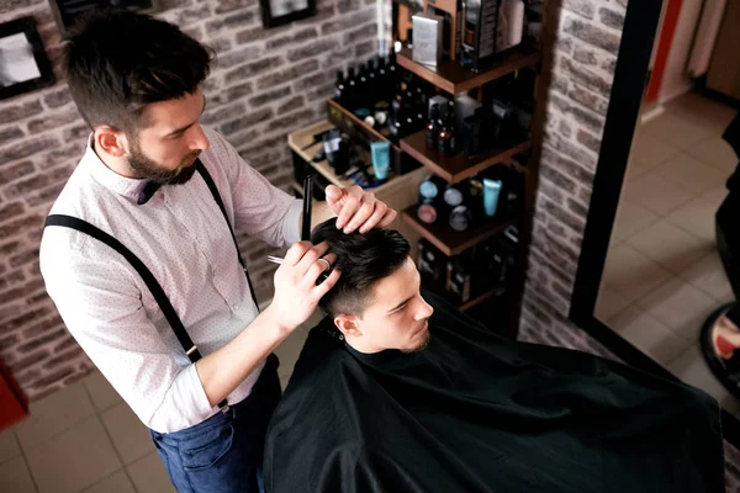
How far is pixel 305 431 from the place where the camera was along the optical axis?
6.19ft

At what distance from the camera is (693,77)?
15.4 feet

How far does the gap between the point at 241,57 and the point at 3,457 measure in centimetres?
223

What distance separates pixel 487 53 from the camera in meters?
2.40

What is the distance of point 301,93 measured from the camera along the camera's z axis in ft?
10.9

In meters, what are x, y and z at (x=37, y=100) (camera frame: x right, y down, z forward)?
(-1.33, -0.59, 2.64)

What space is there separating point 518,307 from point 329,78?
152 centimetres

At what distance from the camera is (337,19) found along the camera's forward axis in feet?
10.6

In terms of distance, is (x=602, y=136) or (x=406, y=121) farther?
(x=406, y=121)

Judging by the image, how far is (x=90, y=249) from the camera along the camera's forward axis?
152cm

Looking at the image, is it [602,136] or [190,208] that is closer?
[190,208]

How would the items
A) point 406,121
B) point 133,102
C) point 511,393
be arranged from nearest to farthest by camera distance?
1. point 133,102
2. point 511,393
3. point 406,121

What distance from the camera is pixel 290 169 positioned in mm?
3559

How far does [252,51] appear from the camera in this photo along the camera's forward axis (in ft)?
10.0

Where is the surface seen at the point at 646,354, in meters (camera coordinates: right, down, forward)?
(1.19, 0.46, 2.81)

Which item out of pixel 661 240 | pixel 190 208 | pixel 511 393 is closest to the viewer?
pixel 190 208

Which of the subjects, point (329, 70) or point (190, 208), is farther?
point (329, 70)

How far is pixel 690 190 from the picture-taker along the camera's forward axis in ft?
13.2

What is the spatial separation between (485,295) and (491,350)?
1.07m

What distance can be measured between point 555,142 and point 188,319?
62.7 inches

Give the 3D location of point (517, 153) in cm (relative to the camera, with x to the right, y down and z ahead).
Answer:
(62, -39, 277)

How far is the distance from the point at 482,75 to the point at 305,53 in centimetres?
115

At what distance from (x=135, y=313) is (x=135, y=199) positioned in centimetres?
29
